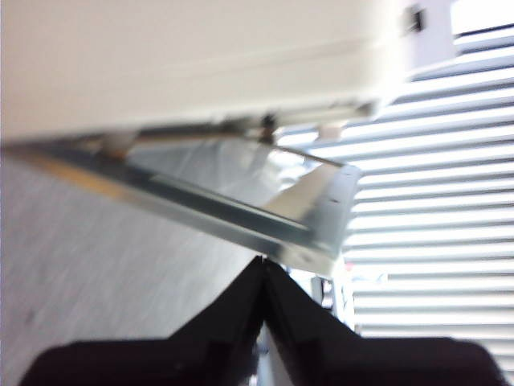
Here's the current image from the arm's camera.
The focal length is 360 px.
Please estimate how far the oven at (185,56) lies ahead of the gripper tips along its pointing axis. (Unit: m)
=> 0.012 m ahead.
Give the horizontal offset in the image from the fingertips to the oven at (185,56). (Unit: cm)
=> Something like 2.4 cm to the left.
